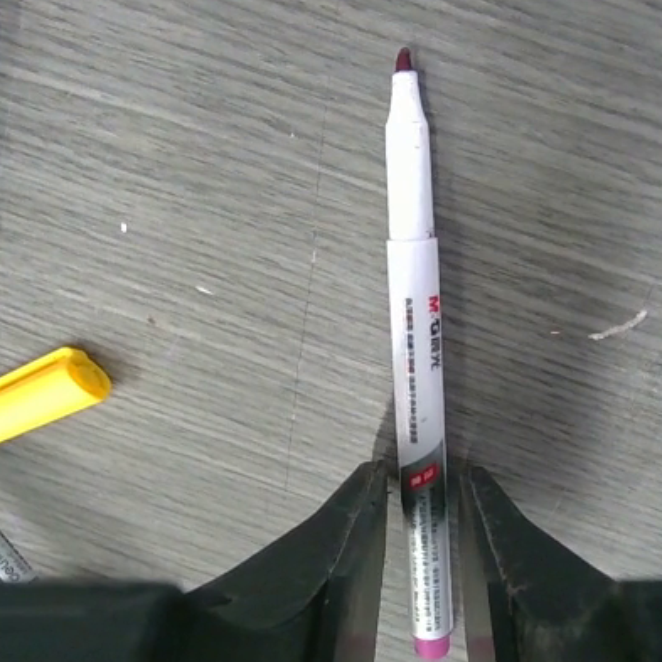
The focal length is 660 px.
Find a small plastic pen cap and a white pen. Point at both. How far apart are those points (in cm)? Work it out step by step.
Small plastic pen cap: pixel (63, 383), depth ≈ 14.6 cm
White pen: pixel (411, 228), depth ≈ 12.7 cm
Gap across the image ≈ 8.3 cm
Depth gap = 14.6 - 12.7 = 1.9 cm
Total distance = sqrt(gap across the image^2 + depth gap^2) = sqrt(8.3^2 + 1.9^2) = 8.5 cm
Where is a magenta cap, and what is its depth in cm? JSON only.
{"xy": [430, 649], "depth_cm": 15.9}
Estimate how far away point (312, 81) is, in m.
0.125
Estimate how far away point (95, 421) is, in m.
0.161
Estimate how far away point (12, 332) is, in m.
0.156
